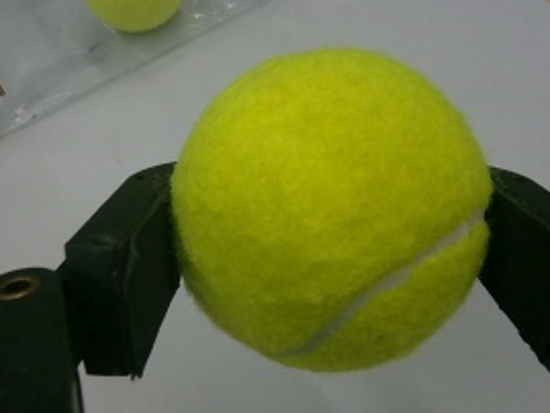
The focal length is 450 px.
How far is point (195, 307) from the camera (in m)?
0.21
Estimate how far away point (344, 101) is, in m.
0.08
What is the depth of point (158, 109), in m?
0.27
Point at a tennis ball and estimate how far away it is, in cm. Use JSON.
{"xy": [332, 187], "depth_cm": 7.1}
